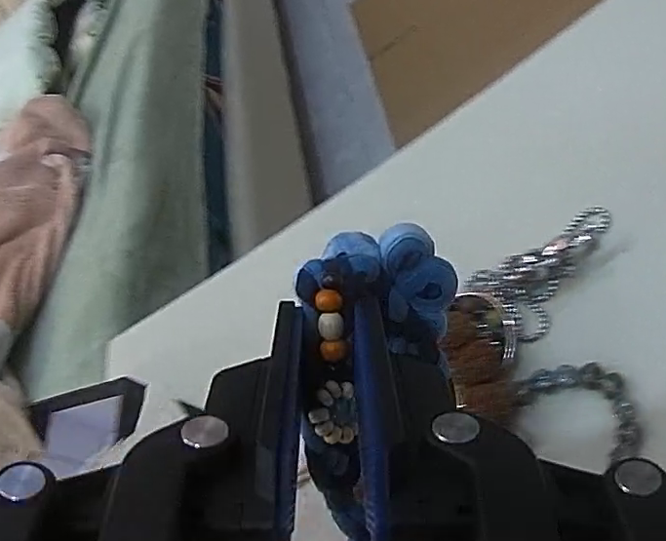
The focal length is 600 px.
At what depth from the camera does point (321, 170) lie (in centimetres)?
112.7

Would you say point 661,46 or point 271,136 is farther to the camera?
point 271,136

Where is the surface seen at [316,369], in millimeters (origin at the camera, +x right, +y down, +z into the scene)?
(-3, 20, 120)

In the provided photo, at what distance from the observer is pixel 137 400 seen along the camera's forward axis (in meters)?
0.295

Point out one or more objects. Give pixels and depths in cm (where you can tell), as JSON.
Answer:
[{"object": "silver chain", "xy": [577, 245]}, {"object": "blue beaded ornament", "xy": [377, 274], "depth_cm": 12.7}]

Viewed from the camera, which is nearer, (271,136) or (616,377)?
(616,377)

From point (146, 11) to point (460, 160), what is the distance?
711 mm

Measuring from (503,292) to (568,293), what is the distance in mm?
29

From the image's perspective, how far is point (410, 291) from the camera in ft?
0.421

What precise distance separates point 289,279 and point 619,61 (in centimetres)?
21.3

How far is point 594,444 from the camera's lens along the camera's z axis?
7.86 inches

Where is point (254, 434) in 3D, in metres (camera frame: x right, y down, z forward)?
(-0.012, 0.025, 0.088)

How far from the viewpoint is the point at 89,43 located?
0.867 m

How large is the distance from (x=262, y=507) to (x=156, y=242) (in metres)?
0.516

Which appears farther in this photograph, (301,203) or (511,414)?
(301,203)

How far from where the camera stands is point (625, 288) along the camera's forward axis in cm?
21.6

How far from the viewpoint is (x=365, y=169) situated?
3.427ft

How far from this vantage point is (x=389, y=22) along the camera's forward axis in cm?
118.7
